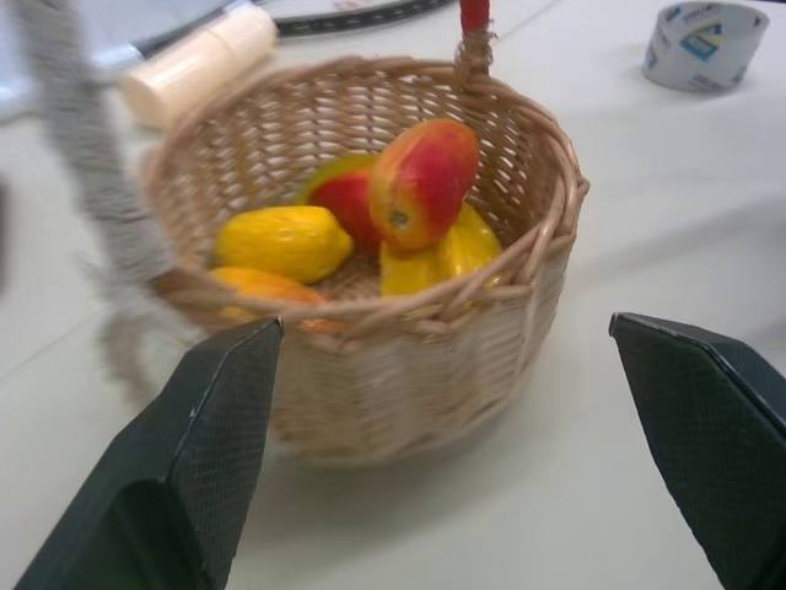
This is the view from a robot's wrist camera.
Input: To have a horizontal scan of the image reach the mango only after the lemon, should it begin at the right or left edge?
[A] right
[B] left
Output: B
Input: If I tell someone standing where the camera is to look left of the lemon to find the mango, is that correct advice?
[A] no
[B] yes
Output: A
